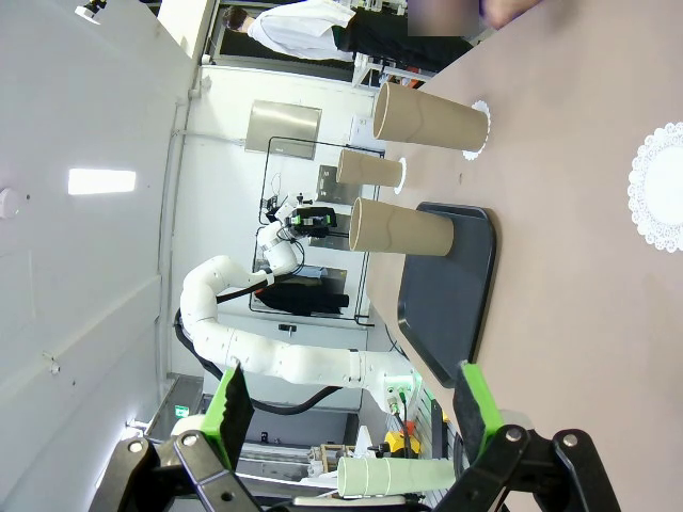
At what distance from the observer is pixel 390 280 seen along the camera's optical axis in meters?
0.955

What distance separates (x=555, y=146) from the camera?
36.0 cm

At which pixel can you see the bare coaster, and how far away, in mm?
[658,186], 221 mm

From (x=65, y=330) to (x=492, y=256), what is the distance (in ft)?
9.296

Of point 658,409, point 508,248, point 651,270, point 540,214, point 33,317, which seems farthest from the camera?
point 33,317

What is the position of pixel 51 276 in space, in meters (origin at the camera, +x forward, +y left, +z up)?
(2.000, 1.918, -0.065)

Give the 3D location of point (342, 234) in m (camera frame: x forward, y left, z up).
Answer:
(4.370, 0.056, 0.369)

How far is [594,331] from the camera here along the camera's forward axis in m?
0.282

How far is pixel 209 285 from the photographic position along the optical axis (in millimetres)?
1094

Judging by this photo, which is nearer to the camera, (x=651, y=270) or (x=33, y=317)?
(x=651, y=270)

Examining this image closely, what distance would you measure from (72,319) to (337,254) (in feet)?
9.574

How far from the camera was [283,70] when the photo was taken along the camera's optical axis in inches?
160.92

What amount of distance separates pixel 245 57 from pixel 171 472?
4.863 meters

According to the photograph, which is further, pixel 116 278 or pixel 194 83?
pixel 194 83

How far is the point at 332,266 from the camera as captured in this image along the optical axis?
4.470 m

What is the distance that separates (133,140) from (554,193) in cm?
347.9

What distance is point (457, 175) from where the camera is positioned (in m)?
0.616

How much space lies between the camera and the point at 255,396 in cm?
443.4
